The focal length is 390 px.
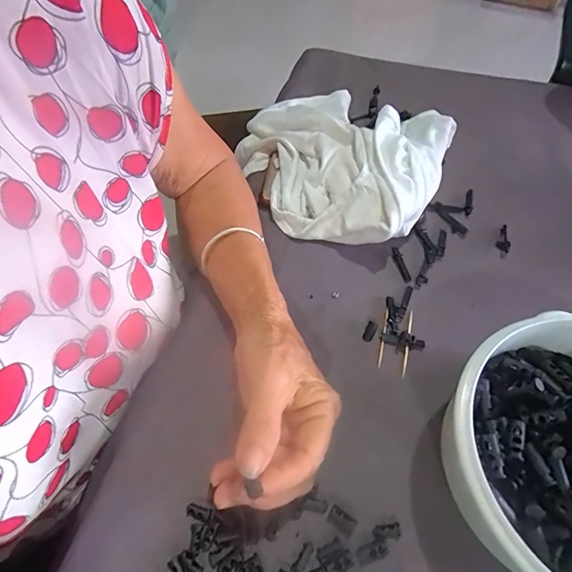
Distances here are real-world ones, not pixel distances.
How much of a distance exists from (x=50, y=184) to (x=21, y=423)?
0.432 ft

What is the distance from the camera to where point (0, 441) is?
20.8 centimetres

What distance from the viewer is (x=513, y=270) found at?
1.185ft

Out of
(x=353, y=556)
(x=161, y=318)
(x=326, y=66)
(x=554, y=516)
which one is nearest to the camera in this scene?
(x=554, y=516)

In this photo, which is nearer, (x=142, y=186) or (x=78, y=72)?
(x=78, y=72)

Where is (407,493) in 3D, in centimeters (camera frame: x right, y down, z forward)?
(8.4, 14.3, 27.1)

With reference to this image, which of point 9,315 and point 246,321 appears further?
point 246,321

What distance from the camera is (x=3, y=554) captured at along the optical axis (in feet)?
1.01

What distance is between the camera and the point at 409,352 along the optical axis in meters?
0.32

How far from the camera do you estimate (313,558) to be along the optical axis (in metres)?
0.25

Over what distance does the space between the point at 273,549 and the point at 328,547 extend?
36mm

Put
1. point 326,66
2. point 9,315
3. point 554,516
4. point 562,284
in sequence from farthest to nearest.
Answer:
point 326,66, point 562,284, point 554,516, point 9,315

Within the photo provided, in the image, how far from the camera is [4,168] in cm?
17.9

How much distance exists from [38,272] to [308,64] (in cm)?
48.0

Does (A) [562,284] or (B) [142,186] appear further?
(A) [562,284]

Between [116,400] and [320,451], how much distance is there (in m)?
0.16

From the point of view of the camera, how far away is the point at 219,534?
25.6 centimetres

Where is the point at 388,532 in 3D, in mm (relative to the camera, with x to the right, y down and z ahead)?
(67, 160, 255)

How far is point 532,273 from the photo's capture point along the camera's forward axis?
0.36 metres

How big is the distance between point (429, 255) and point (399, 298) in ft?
0.18

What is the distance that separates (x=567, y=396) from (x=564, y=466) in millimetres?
41

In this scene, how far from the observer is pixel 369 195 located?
1.161 ft

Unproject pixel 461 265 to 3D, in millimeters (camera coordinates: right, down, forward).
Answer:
(163, -19, 366)
